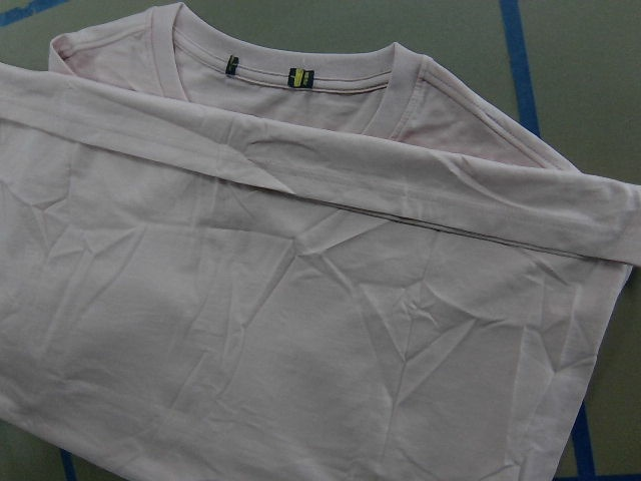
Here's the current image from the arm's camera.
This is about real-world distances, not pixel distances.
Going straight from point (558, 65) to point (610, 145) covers 0.06 m.
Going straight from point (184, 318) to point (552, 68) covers 0.29 m.
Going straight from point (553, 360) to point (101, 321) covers 0.32 m.
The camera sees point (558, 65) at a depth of 0.27 m.
